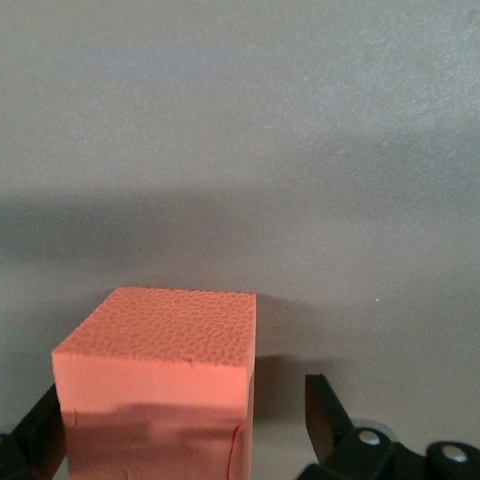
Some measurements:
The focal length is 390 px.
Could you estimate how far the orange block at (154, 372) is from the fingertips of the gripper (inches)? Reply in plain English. The gap between the jaw tips and the orange block at (154, 372) is about 2.2 in.
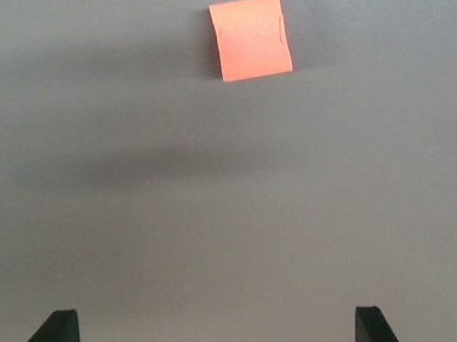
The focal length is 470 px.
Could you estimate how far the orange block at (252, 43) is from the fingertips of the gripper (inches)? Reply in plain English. The gap between the jaw tips and the orange block at (252, 43) is about 10.4 in.
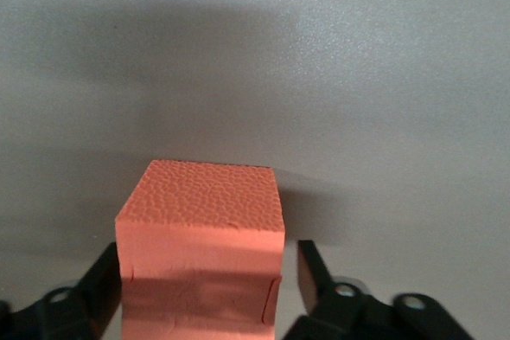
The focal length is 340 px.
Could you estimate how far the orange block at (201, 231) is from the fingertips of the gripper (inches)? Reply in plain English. The gap between the jaw tips and the orange block at (201, 231) is about 2.2 in.
